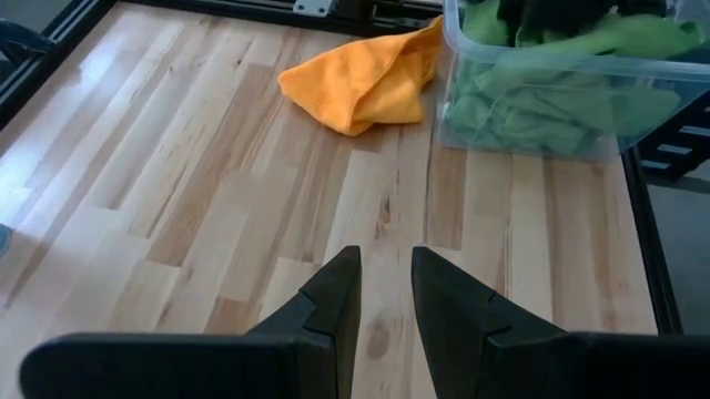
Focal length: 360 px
Q: please estimate depth for the orange microfiber towel at (x=356, y=87)
A: Roughly 41 cm.
Q: i need the depth for the green towel at (x=524, y=109)
A: Roughly 36 cm.
Q: The orange microfiber towel at (x=356, y=87) from the green towel at (x=524, y=109), distance?
A: Roughly 18 cm.
Q: Work out how long the orange microfiber towel at (x=356, y=87) is.
A: Roughly 18 cm.
